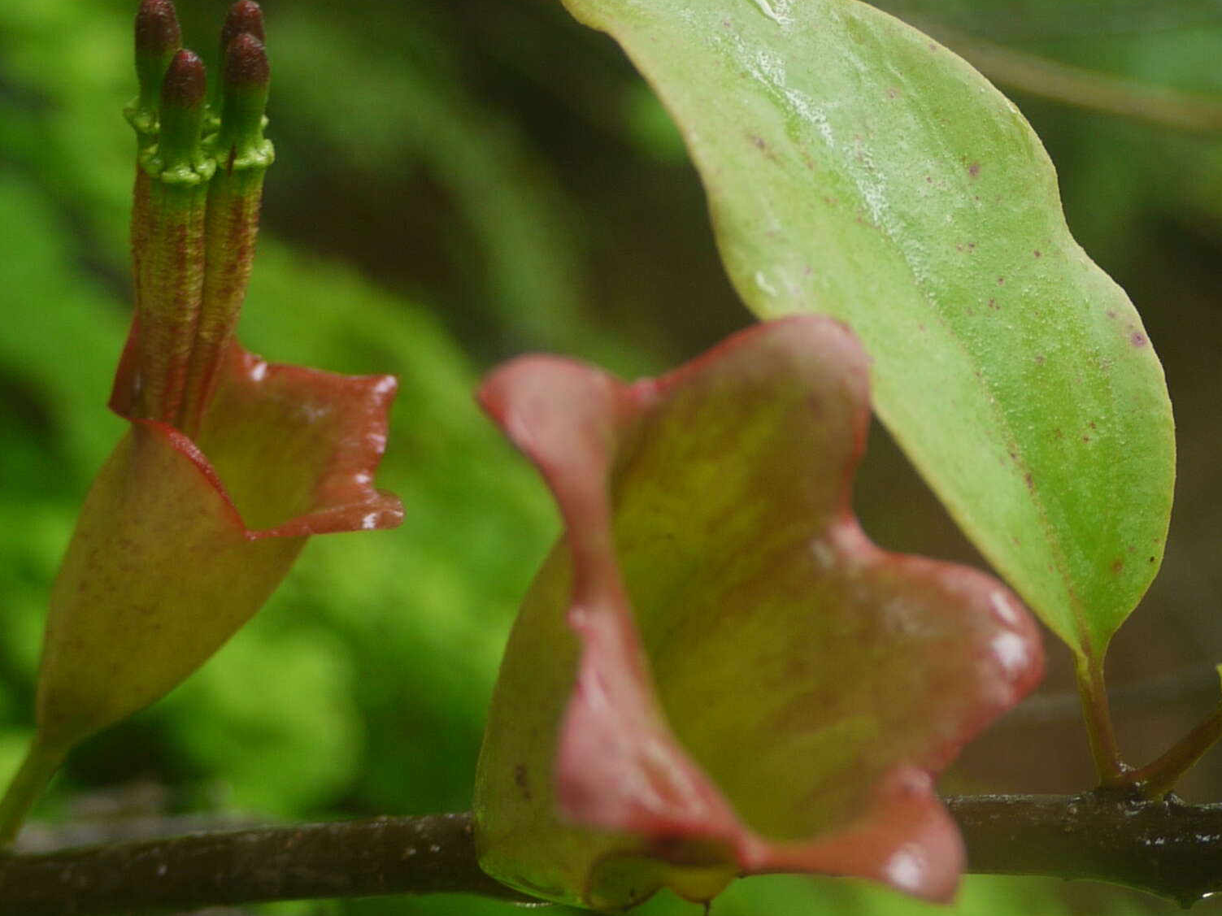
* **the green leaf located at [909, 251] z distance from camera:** 71 millimeters
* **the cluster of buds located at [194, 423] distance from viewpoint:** 77 millimeters
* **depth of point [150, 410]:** 76 millimeters
